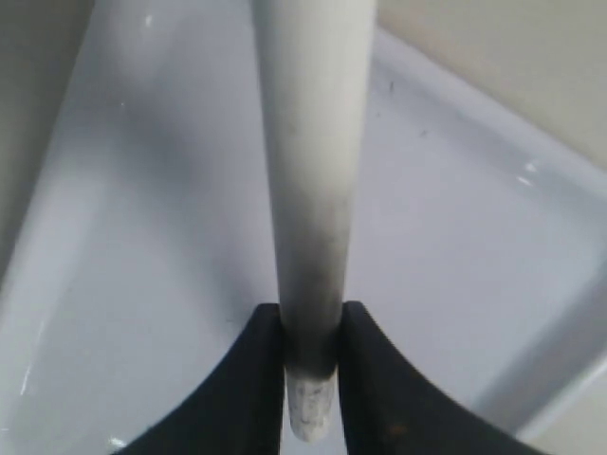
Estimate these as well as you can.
(1) Find the distance between the spot at pixel (293, 363) and the spot at pixel (238, 362).
(A) 0.6 cm
(B) 1.3 cm
(C) 2.7 cm
Solution: C
(2) what depth is the spot at pixel (564, 387) at
(A) 16.3 cm
(B) 3.1 cm
(C) 5.4 cm
(D) 9.4 cm
Solution: A
(3) Tell me the distance from the viewpoint to the spot at pixel (238, 362).
(A) 8.8 cm
(B) 15.9 cm
(C) 4.9 cm
Solution: A
(4) Where along the depth axis is the spot at pixel (75, 263), counting from the camera?
(A) 18.3 cm
(B) 26.8 cm
Solution: A
(5) What's the camera's distance to the spot at pixel (293, 363)?
(A) 3.7 cm
(B) 6.4 cm
(C) 11.2 cm
Solution: C
